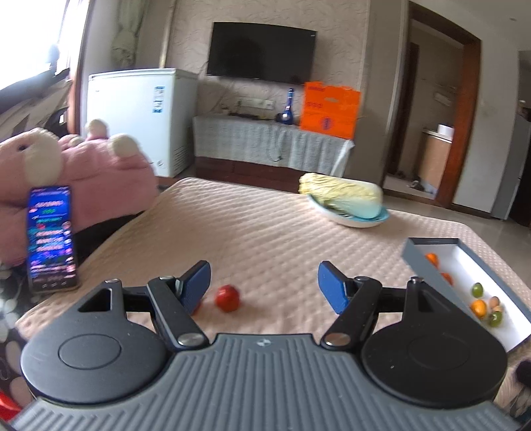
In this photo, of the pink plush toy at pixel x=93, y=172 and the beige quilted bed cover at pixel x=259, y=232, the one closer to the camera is the pink plush toy.
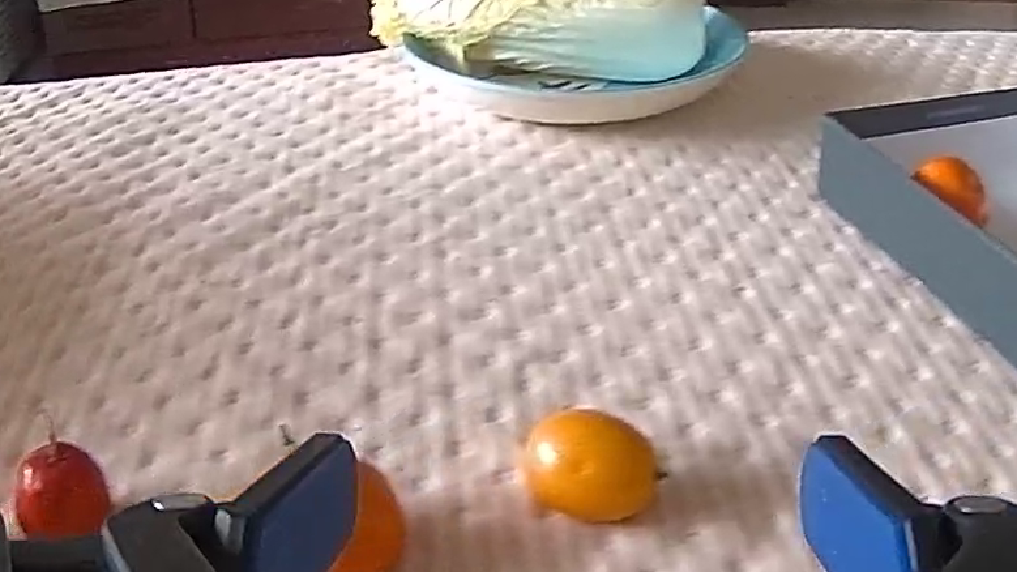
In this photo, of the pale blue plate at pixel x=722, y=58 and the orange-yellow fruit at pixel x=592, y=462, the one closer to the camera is the orange-yellow fruit.
